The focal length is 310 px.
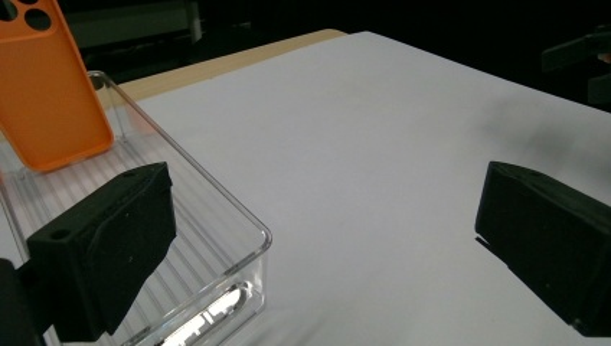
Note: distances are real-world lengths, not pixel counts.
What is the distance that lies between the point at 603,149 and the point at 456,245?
30.6 centimetres

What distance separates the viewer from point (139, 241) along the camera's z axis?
7.4cm

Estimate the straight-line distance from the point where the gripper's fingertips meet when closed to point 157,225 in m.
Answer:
0.058

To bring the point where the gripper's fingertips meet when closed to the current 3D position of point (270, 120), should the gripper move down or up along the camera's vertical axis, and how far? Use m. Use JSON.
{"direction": "up", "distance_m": 0.067}

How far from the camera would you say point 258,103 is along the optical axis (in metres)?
0.412

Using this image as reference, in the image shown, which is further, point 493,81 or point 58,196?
point 493,81

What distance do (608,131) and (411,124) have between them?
0.953 ft

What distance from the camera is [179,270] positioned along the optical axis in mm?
227

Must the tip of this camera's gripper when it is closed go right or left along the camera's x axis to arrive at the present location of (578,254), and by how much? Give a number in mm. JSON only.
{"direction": "right", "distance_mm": 46}

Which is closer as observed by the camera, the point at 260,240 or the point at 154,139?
the point at 260,240

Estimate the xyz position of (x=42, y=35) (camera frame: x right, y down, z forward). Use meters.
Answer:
(-0.213, -0.112, 0.251)

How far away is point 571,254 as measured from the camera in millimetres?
65

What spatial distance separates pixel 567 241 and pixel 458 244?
221 millimetres

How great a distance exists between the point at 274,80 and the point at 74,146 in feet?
0.881

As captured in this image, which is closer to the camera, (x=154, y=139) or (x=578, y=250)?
(x=578, y=250)

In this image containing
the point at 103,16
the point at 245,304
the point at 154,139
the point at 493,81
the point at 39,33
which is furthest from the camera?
the point at 103,16

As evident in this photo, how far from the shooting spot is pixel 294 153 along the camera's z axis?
0.341 m

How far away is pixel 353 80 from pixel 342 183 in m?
0.240

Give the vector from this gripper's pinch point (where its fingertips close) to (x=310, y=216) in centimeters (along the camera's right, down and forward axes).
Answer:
(-0.5, 3.7, 16.5)

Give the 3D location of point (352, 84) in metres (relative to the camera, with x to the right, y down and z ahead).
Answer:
(0.072, -0.136, 0.478)

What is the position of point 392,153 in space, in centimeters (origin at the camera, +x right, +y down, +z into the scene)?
(9.9, -2.2, 35.6)

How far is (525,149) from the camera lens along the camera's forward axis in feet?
1.273

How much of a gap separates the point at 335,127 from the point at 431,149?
0.117m

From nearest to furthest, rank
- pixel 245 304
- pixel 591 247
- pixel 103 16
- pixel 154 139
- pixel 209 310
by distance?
pixel 591 247 → pixel 209 310 → pixel 245 304 → pixel 154 139 → pixel 103 16

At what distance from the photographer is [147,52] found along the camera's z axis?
1.964 metres

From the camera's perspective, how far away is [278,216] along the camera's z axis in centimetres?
27.4

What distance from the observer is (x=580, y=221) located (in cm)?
6.3
